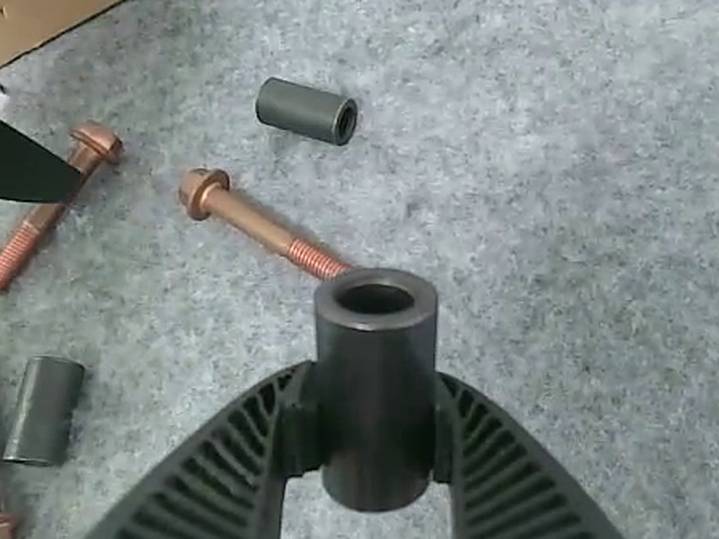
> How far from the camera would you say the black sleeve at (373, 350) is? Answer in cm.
11.2 cm.
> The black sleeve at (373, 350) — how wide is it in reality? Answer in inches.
0.8 in.
